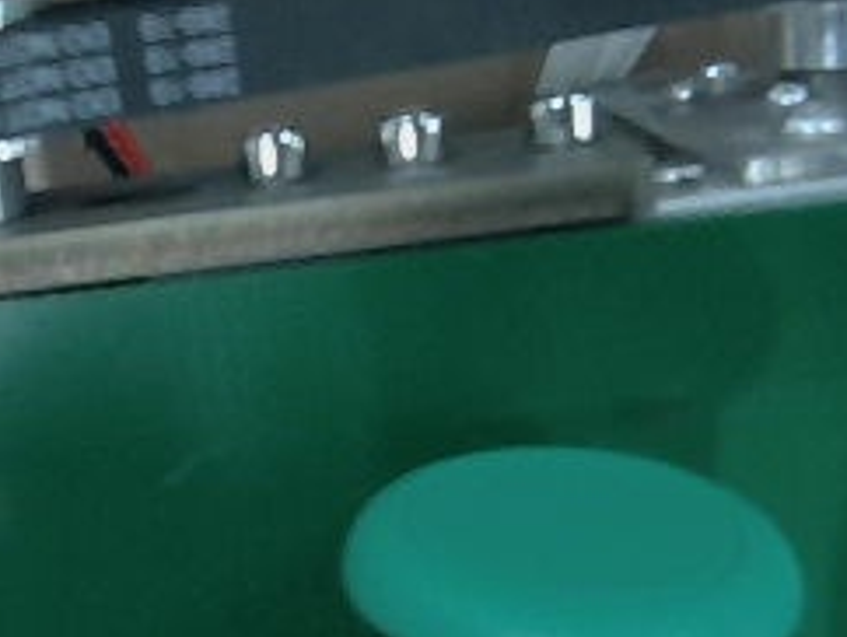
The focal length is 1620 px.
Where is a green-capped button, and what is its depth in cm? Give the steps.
Location: (544, 575)
Opposite edges: (344, 575), (799, 575)
Size in pixels = 799 − 344 = 455 px
Actual size ≈ 4.2 cm
Distance = focal length × actual size ÷ size in pixels = 1620 × 4.2 ÷ 455 = 15.0 cm
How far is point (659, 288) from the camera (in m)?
0.157
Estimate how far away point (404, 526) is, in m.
0.155
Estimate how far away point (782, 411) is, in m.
0.162
